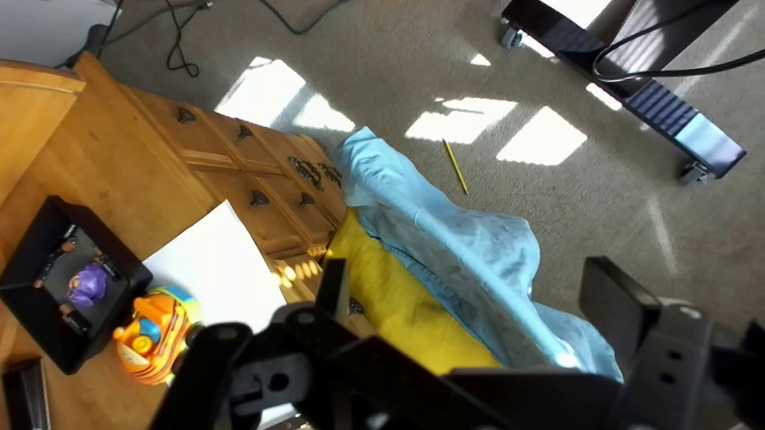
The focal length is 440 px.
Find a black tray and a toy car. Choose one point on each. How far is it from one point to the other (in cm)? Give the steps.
Black tray: pixel (33, 303), depth ≈ 60.7 cm
Toy car: pixel (158, 335), depth ≈ 51.9 cm
Offset in the image plane ≈ 21.9 cm
Depth offset = 60.7 − 51.9 = 8.8 cm
Distance = √(offset in the image plane² + depth offset²) = √(21.9² + 8.8²) = 23.6 cm
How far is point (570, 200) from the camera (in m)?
1.13
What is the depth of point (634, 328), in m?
0.13
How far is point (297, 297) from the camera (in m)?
0.54
